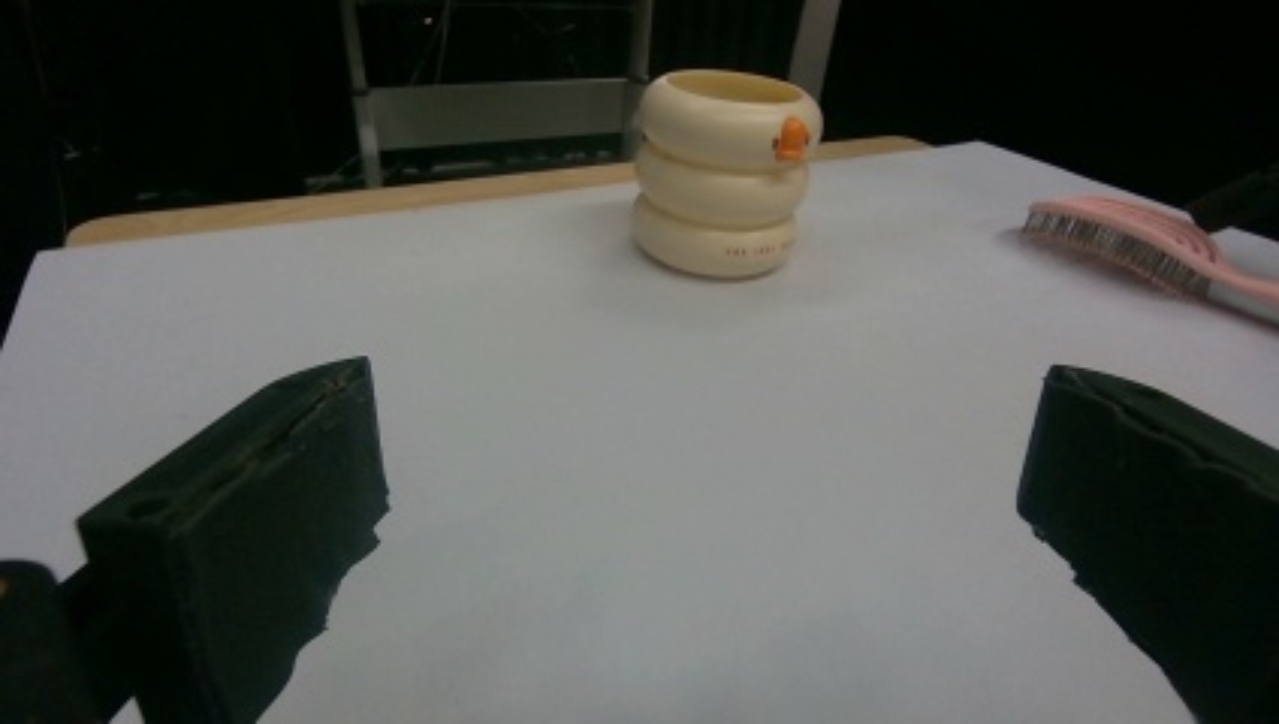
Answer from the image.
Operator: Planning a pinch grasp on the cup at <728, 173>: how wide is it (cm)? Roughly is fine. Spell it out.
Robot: Ten centimetres.
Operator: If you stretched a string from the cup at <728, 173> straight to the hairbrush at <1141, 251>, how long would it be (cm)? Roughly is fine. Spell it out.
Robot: Twenty-nine centimetres.
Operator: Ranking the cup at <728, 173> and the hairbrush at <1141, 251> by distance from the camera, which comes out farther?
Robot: The hairbrush.
